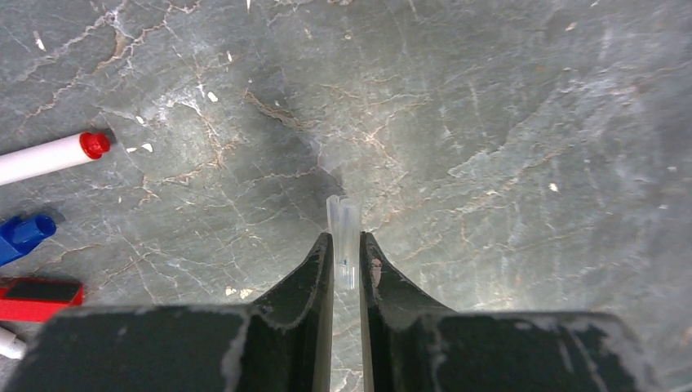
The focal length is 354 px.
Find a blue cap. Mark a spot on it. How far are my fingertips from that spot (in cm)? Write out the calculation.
Where the fingertips would meet: pixel (346, 241), depth ≈ 14.9 cm
Blue cap: pixel (24, 235), depth ≈ 12.7 cm
Ahead = object depth - fingertip depth = 12.7 - 14.9 = -2.2 cm
Right of the fingertips ≈ -11.7 cm
Down from the fingertips ≈ -0.5 cm
Straight-line distance = √(ahead² + right² + down²) = √((-2.2)² + (-11.7)² + (-0.5)²) = 11.9 cm
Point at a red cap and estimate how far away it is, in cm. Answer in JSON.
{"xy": [95, 145], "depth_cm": 12.1}
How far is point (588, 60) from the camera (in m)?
0.154
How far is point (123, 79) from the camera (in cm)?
12.2
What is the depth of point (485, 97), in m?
0.151
